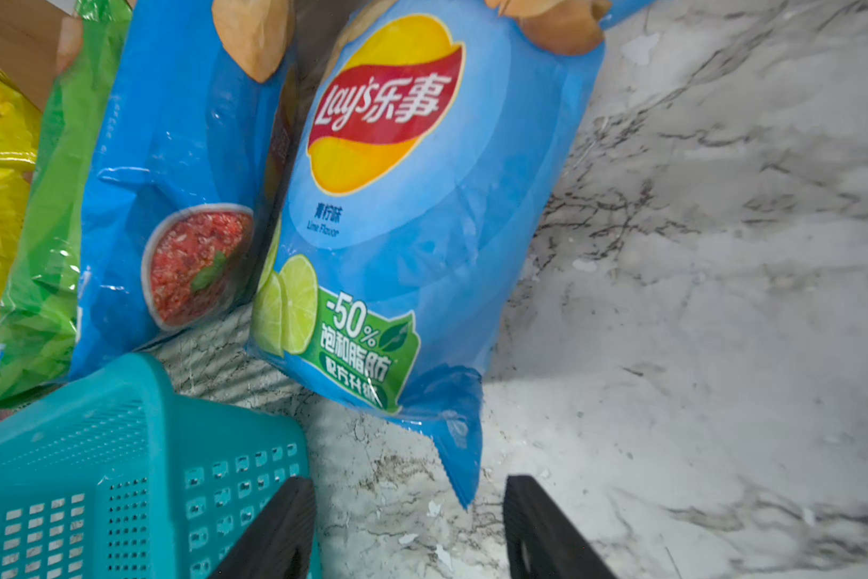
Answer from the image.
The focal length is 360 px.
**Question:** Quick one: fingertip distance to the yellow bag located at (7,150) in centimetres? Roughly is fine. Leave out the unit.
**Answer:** 36

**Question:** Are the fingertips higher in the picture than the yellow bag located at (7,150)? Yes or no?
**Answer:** No

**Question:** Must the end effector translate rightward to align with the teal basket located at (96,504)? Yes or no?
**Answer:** No

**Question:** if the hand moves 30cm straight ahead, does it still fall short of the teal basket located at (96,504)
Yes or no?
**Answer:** No

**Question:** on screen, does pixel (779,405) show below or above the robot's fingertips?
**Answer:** Above

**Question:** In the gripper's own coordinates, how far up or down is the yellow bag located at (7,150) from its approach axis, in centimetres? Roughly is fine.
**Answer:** 6 up

